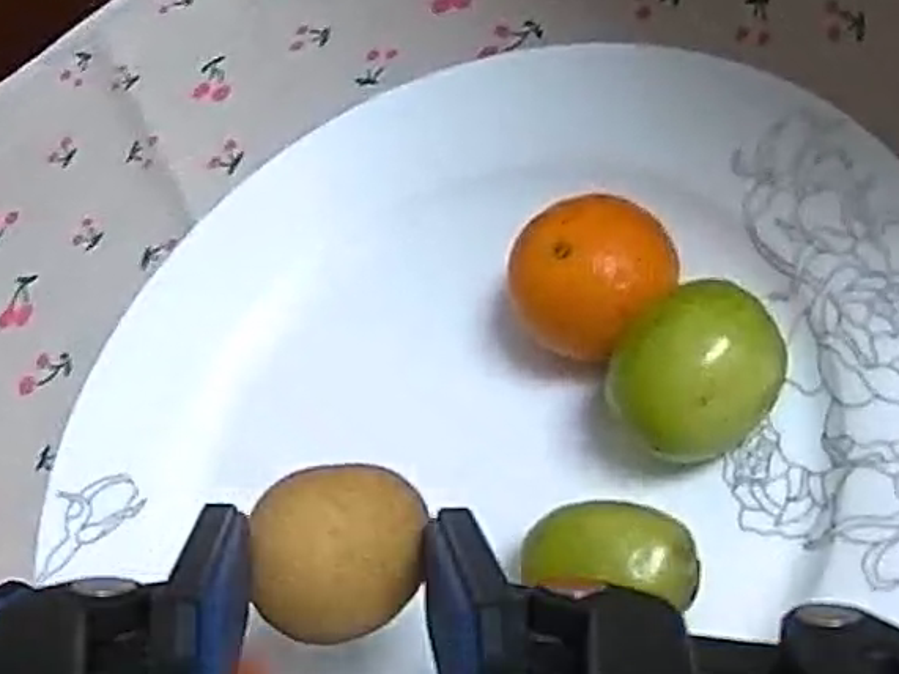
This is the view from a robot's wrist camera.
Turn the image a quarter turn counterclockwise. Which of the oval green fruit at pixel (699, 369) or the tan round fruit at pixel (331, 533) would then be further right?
the tan round fruit
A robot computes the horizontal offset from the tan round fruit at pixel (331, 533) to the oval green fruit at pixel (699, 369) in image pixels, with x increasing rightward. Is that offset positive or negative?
positive
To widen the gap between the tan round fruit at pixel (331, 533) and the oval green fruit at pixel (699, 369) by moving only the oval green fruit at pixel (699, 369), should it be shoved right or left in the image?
right
